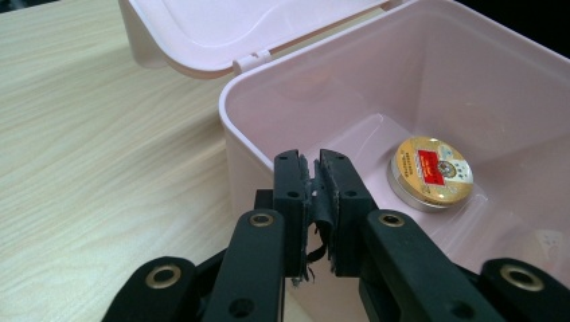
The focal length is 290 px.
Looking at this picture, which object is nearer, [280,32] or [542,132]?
[280,32]

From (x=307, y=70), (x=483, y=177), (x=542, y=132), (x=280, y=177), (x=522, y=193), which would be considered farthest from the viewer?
(x=483, y=177)

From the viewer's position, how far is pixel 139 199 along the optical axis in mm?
234

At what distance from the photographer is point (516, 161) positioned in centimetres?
23.8

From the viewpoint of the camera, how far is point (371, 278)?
0.244 feet

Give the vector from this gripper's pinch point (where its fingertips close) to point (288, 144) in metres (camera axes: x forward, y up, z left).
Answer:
(0.120, 0.019, 0.007)

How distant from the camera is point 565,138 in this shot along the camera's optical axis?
20.6 cm

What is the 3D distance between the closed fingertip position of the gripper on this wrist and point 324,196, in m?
0.021

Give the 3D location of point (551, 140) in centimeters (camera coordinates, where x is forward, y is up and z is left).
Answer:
(21.3, 1.5, -19.8)

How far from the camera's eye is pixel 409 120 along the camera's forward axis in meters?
0.300

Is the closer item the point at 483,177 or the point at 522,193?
the point at 522,193

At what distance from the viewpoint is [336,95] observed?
235 millimetres

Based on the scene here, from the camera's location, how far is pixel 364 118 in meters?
0.307

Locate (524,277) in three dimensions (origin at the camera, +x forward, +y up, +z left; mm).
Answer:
(58, -23, -48)

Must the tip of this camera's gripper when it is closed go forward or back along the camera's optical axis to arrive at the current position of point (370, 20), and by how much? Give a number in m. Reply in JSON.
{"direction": "forward", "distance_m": 0.088}

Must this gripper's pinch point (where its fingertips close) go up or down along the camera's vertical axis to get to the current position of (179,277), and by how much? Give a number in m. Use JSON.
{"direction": "down", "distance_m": 0.017}

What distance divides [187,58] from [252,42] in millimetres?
43

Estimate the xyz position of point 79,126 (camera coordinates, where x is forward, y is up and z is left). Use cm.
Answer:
(26.7, 3.1, 18.8)

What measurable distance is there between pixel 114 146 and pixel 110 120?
34 mm

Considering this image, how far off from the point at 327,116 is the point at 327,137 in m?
0.034

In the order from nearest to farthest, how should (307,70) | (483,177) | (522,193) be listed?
(307,70) → (522,193) → (483,177)

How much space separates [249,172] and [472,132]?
22.2 centimetres

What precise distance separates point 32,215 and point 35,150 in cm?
6.4

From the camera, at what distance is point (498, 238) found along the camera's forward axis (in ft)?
0.826

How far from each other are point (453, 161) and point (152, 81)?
1.019ft

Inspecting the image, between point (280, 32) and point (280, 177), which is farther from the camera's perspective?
point (280, 32)

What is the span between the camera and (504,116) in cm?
23.0
